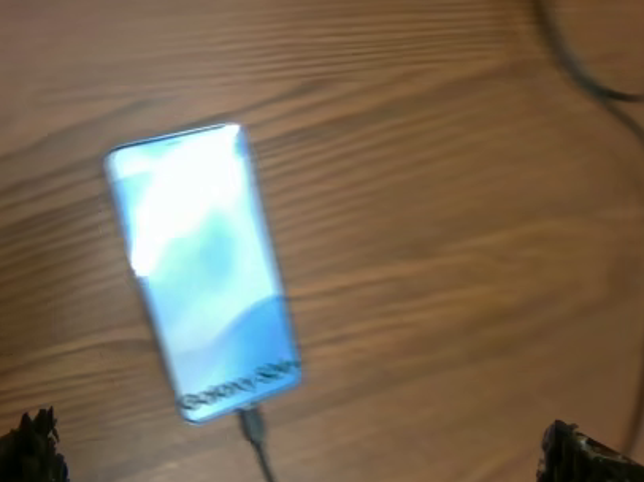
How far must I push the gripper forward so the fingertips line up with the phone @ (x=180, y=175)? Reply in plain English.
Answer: 20.1 cm more.
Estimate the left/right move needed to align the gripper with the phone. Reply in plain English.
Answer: 6.6 cm left, roughly.
